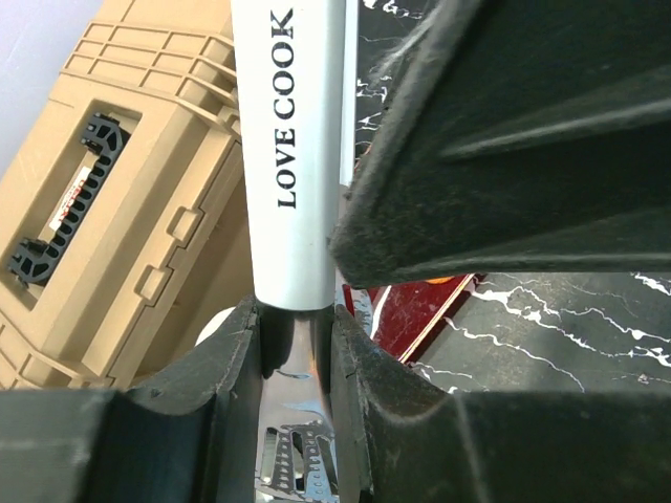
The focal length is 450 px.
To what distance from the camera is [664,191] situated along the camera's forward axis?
0.229ft

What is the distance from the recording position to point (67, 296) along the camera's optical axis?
300 mm

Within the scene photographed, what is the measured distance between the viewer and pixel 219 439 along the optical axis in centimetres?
6.6

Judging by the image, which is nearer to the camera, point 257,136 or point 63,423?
point 63,423

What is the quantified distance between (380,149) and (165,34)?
35.3 centimetres

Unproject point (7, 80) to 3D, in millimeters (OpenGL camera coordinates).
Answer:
(-337, 177, -441)

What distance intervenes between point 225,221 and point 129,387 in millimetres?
159

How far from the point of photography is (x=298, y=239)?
0.11 metres

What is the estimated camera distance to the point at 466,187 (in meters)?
0.08

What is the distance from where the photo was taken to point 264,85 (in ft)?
0.29

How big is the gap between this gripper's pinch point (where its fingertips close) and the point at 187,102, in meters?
0.23

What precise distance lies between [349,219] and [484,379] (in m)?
0.34

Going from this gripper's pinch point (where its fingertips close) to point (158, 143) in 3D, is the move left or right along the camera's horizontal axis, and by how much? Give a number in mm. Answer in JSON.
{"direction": "left", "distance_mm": 113}

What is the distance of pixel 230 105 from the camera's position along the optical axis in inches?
13.05

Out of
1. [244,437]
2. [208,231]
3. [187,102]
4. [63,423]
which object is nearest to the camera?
[63,423]

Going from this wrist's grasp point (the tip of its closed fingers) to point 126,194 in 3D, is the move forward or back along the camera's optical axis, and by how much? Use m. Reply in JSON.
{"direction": "forward", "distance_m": 0.160}

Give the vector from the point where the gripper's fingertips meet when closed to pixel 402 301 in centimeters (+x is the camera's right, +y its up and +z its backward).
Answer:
(7.4, -2.7, -27.6)

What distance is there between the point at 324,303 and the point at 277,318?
0.043 ft

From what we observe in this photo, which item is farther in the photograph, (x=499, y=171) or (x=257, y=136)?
(x=257, y=136)

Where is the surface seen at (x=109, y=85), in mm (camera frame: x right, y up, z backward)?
(-189, 139, -366)

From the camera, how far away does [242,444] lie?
0.09 metres

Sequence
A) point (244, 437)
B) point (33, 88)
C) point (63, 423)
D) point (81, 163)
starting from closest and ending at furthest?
point (63, 423) < point (244, 437) < point (81, 163) < point (33, 88)

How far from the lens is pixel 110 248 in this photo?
307 millimetres

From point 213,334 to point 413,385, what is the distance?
0.05 metres

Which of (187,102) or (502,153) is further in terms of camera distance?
(187,102)

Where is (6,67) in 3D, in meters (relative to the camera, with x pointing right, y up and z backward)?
(-0.336, 0.188, -0.438)

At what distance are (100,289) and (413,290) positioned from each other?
264 millimetres
